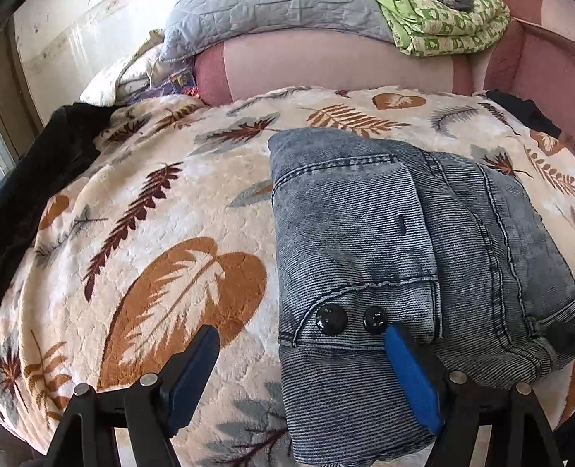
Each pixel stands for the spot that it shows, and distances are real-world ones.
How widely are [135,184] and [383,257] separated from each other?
1.122 ft

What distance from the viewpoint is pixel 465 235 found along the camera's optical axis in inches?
4.73

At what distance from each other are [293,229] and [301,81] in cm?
57.2

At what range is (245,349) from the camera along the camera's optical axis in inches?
5.62

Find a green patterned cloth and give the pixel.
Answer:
[445,21]

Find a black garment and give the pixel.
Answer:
(32, 191)

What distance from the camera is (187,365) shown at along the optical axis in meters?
0.08

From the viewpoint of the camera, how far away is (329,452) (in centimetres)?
6.9

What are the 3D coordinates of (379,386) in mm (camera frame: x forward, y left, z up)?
(85, -37, -62)

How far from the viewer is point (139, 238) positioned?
0.23 meters

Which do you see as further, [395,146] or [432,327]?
[395,146]

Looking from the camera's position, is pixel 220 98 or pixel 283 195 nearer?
pixel 283 195

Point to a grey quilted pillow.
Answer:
(268,13)

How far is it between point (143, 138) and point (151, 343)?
43.3 cm

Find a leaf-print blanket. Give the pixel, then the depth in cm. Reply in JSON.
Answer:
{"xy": [144, 233], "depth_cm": 24.0}

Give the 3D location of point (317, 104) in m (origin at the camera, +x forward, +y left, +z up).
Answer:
(0.440, -0.054, 0.249)

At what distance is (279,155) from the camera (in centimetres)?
19.1

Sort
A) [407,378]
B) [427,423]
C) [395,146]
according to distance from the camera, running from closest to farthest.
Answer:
[427,423] → [407,378] → [395,146]

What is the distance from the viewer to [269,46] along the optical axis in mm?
517

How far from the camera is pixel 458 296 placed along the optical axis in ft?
0.35

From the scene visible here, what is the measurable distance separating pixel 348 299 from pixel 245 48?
66.7 centimetres
